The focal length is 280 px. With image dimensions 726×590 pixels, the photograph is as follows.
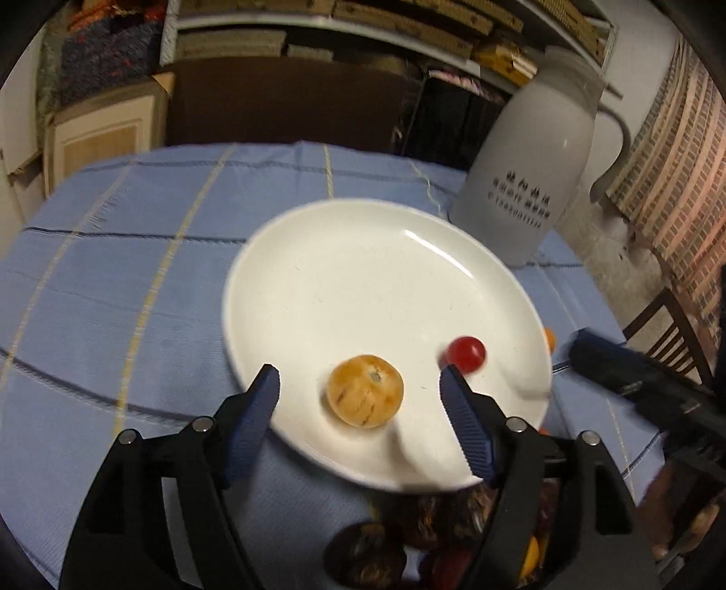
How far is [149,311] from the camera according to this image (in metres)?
0.17

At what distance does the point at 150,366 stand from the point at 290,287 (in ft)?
0.40

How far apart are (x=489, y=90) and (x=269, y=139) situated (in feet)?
3.14

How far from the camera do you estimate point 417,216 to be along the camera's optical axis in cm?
27.9

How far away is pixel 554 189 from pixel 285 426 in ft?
1.14

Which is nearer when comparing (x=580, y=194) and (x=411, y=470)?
(x=411, y=470)

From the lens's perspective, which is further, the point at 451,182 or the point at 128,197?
the point at 451,182

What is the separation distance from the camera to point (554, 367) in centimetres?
23.6

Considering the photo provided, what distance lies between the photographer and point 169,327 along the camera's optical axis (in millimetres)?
167

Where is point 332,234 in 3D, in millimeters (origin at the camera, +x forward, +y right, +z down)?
(250, -24, -59)

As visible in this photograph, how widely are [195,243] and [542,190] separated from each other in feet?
1.22

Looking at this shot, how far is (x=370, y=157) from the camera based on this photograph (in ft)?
1.45

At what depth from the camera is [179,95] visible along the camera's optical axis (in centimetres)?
59.9

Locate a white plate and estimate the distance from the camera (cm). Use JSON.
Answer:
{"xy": [386, 282], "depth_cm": 24.3}

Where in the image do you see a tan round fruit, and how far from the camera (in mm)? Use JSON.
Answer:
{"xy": [365, 390], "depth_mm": 135}

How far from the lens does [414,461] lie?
14.2cm

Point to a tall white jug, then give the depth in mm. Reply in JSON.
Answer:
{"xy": [531, 182], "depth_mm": 251}

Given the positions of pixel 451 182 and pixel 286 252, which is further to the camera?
pixel 451 182

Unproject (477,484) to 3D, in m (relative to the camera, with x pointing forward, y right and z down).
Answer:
(0.115, 0.063, 0.099)

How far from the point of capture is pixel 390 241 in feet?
0.90

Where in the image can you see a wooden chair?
[672, 327]
